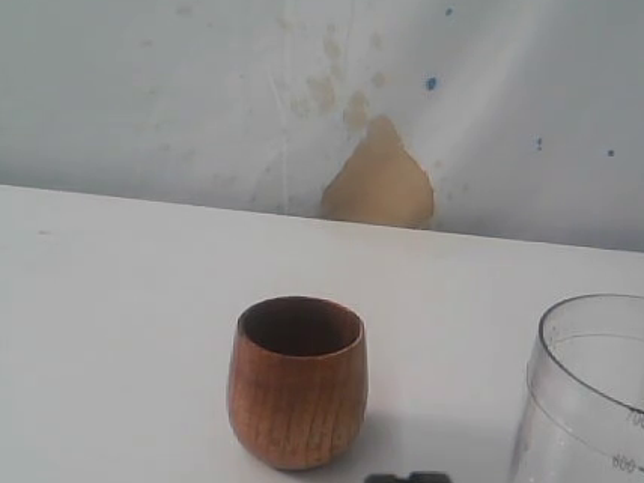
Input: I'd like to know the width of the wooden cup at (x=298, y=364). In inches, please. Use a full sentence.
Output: The physical width of the wooden cup at (x=298, y=364) comes out to 2.7 inches.
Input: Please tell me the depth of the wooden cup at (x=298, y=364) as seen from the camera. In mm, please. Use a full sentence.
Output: The estimated depth of the wooden cup at (x=298, y=364) from the camera is 342 millimetres.
